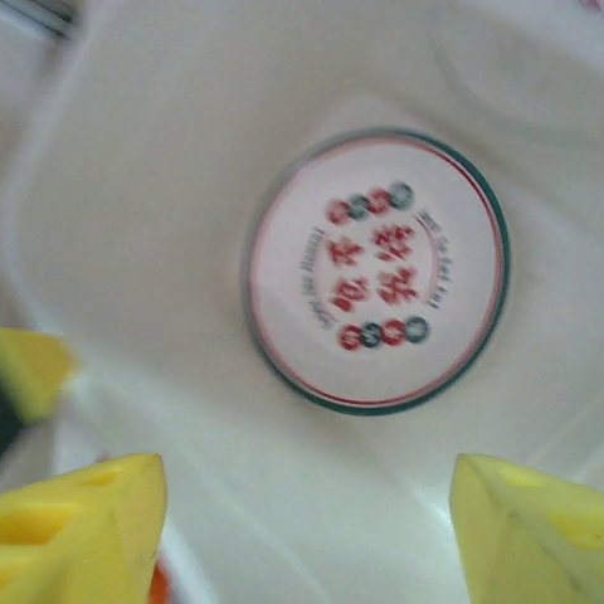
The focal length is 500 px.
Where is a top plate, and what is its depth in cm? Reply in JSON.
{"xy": [378, 258], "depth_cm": 31.6}
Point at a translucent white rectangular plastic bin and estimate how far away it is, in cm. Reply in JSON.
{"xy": [183, 103], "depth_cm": 30.5}
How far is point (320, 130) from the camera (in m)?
0.373
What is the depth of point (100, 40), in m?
0.250
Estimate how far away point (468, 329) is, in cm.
27.4
